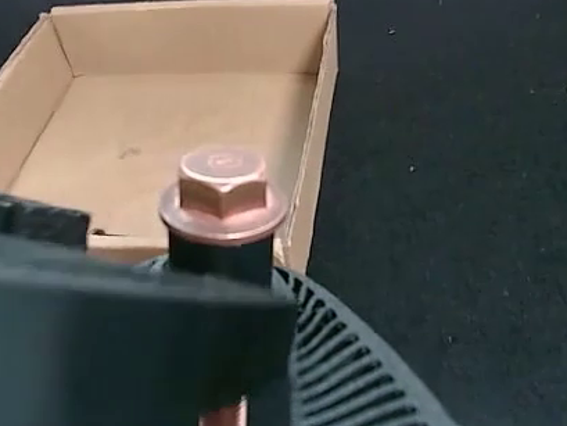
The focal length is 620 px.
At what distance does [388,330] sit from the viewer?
8.70 inches

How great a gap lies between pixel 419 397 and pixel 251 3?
0.803 feet

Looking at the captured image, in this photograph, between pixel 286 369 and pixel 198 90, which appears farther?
pixel 198 90

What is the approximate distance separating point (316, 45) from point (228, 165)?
0.722 ft

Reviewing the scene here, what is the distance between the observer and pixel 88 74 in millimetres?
342

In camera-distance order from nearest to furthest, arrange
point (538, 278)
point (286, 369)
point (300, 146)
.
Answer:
point (286, 369) < point (538, 278) < point (300, 146)

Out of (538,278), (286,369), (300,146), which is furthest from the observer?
(300,146)

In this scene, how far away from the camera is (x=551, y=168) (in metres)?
0.258

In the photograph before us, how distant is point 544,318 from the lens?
217mm

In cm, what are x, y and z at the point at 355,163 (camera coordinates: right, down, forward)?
(3.2, -2.2, 27.5)

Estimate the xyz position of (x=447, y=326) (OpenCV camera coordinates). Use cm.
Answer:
(5.6, 3.9, 21.9)

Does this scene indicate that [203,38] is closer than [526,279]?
No

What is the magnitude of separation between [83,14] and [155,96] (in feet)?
0.182

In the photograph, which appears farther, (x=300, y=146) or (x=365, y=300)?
(x=300, y=146)

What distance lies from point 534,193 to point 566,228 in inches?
0.76

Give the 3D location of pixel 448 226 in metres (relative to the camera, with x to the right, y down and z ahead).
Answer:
(0.064, 0.005, 0.246)

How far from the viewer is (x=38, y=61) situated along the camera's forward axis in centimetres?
30.9

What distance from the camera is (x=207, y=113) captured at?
30.9cm

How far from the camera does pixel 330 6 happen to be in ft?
0.957

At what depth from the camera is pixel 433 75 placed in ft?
1.002

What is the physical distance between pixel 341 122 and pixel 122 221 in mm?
110

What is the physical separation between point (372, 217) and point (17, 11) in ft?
0.972

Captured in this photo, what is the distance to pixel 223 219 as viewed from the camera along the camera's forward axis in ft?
0.333
